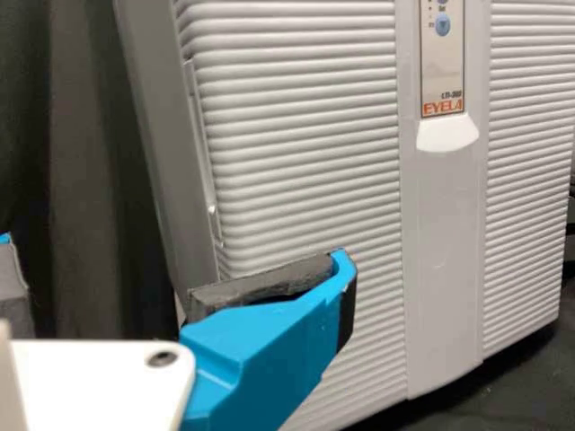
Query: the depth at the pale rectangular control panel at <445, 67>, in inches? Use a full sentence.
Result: The pale rectangular control panel at <445, 67> has a depth from the camera of 10.5 inches.
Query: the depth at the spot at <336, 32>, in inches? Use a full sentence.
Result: The spot at <336, 32> has a depth from the camera of 9.0 inches.
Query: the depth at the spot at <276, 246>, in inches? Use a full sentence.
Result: The spot at <276, 246> has a depth from the camera of 9.3 inches.
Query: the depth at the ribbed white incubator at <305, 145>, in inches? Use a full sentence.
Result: The ribbed white incubator at <305, 145> has a depth from the camera of 9.1 inches.
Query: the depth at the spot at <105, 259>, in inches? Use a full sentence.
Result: The spot at <105, 259> has a depth from the camera of 20.6 inches.
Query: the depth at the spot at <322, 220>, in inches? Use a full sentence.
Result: The spot at <322, 220> has a depth from the camera of 9.7 inches.
